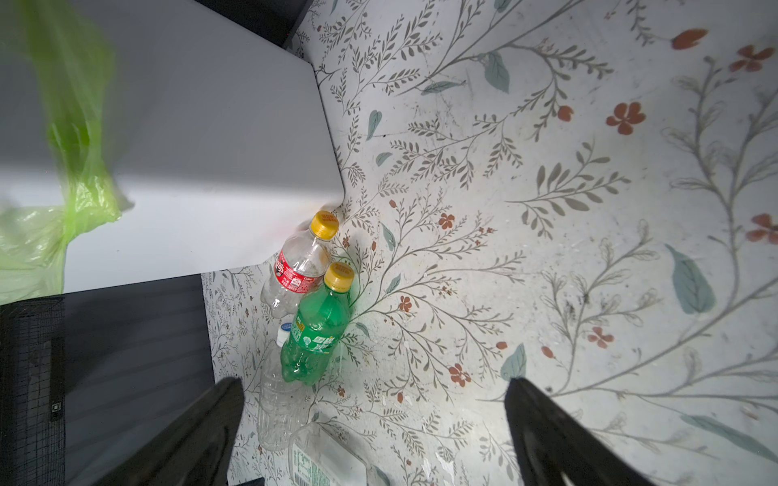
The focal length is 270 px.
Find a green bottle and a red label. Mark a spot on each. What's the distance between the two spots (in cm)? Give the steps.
Green bottle: pixel (320, 325), depth ≈ 29.3 cm
Red label: pixel (296, 282), depth ≈ 32.4 cm
Offset in the image plane ≈ 5.2 cm
Depth offset = 32.4 − 29.3 = 3.1 cm
Total distance = √(offset in the image plane² + depth offset²) = √(5.2² + 3.1²) = 6.1 cm
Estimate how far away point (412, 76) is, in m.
0.260
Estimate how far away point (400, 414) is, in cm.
28.6
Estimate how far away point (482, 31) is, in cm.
21.4
